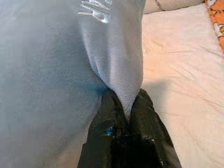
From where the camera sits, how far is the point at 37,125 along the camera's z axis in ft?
0.28

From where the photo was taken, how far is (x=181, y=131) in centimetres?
27.6

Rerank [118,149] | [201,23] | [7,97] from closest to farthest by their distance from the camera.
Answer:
[118,149] < [7,97] < [201,23]

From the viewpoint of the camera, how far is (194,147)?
0.25 metres

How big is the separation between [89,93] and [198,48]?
0.51m

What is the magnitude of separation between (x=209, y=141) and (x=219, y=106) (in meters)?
0.09

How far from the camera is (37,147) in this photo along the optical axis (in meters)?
0.08

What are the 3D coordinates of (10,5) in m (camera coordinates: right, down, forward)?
(-0.077, -0.059, 0.109)

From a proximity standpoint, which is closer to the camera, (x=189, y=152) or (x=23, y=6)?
(x=23, y=6)

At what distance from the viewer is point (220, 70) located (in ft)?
1.23

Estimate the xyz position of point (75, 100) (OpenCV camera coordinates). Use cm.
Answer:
(-2.4, 1.2, 9.4)

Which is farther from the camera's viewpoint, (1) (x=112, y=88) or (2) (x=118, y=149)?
(1) (x=112, y=88)

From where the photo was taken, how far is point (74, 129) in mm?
91

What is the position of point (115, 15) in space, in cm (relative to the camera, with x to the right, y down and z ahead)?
(0.3, -5.0, 10.6)

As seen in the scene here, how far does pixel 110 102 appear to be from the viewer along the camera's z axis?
0.07 m

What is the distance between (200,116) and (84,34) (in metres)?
0.30

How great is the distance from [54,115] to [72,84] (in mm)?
22

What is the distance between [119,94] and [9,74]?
0.214 ft

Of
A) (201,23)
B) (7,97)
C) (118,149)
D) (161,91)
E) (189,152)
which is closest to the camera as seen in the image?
(118,149)

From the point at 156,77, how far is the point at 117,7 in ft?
1.10

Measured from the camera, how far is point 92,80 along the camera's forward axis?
9.5cm

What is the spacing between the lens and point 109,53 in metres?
0.09

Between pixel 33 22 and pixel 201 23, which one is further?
pixel 201 23
